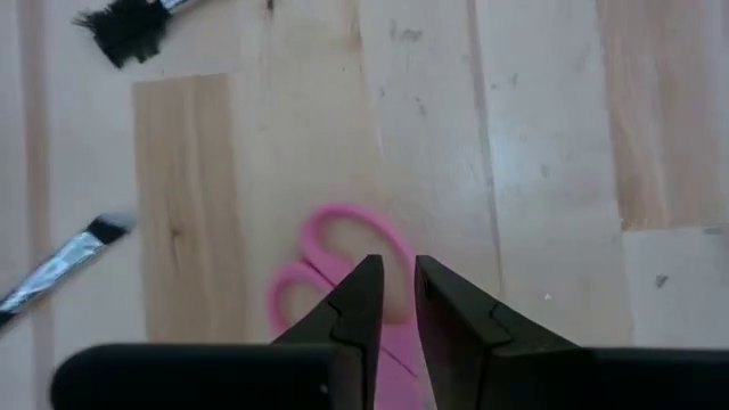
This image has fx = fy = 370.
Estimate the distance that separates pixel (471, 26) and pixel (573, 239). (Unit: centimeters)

The distance is about 9 centimeters.

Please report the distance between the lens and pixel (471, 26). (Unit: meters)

0.14 meters or so.

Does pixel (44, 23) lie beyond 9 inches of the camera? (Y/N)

N

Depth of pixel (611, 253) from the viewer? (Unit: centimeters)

Approximately 13 centimeters.

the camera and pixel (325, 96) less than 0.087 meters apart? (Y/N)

N

